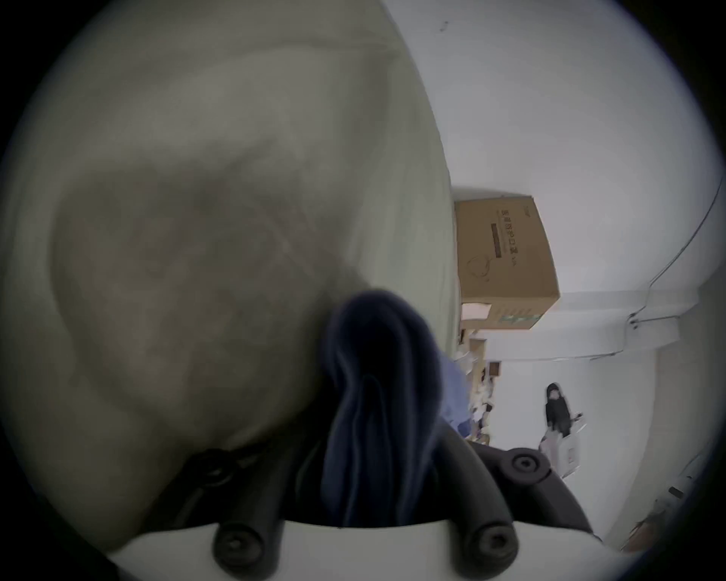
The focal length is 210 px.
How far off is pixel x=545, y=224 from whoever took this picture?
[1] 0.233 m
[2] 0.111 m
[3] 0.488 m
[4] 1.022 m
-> [4]
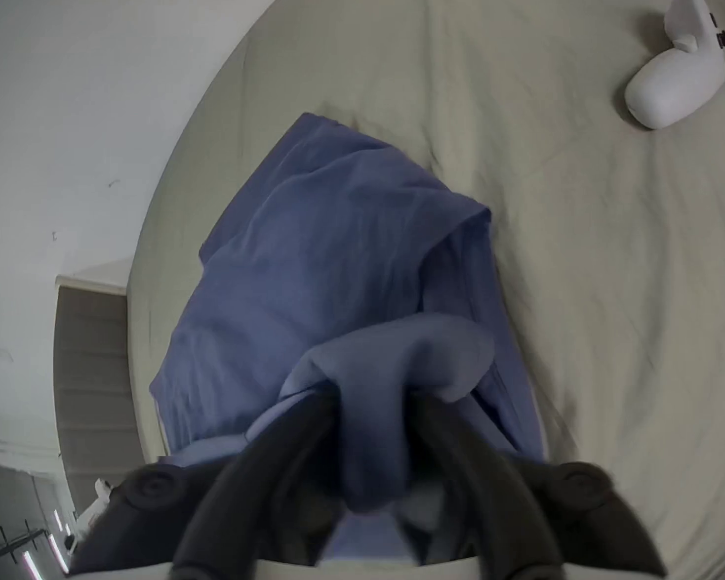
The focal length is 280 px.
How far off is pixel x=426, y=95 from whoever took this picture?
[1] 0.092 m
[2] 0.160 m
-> [2]
